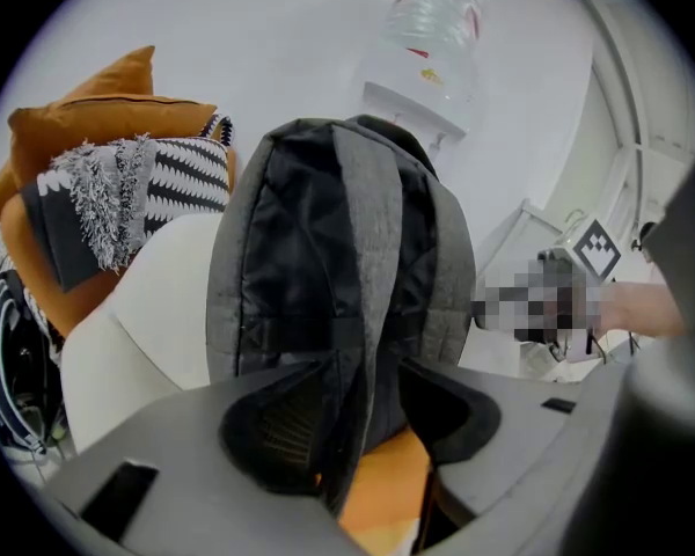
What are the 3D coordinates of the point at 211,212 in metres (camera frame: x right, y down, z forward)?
(-0.360, -0.173, 0.378)

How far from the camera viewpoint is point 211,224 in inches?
8.55

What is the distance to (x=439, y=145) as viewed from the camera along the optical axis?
0.960 feet

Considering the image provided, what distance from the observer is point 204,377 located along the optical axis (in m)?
0.17

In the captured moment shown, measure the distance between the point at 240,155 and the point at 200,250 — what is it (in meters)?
0.53

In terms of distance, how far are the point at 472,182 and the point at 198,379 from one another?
964mm

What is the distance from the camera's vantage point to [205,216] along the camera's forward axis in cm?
21.8

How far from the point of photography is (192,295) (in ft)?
0.60

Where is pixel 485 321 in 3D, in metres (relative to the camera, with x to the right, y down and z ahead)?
(0.156, 0.049, 0.164)

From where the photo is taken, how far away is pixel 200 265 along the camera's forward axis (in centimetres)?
19.4

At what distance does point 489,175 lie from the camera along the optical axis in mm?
534

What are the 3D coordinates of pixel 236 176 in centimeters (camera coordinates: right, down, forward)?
(-41.0, -37.5, 53.0)

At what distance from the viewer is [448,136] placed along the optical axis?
0.28 metres

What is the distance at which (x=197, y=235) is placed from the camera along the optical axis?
0.657 ft

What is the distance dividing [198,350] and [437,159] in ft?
1.80
